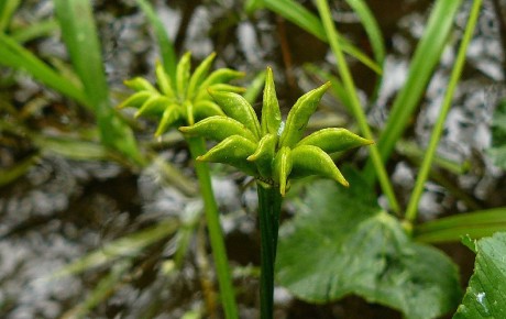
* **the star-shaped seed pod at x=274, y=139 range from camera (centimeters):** 14
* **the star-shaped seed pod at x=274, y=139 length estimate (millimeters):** 27
